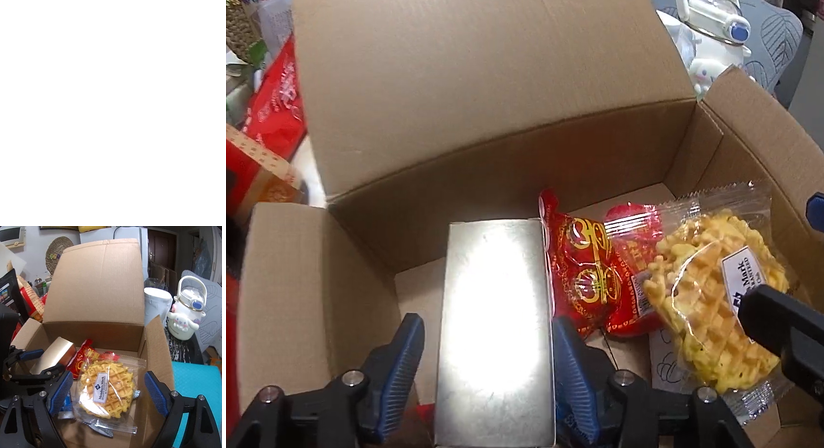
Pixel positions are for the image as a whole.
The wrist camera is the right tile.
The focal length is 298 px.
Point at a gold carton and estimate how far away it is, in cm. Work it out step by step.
Position in the image: (496, 328)
Opposite edges: (440, 334), (552, 334)
Apparent size = 552 - 440 = 112 px
Actual size ≈ 4.4 cm
Distance from the camera = focal length · actual size / apparent size = 298 · 4.4 / 112 = 11.7 cm
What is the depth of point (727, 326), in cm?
9.1
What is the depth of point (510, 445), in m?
0.088
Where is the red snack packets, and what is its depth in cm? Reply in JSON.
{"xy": [588, 284], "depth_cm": 15.0}
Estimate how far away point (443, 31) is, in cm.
12.3
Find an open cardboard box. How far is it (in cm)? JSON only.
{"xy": [487, 76], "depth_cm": 12.9}
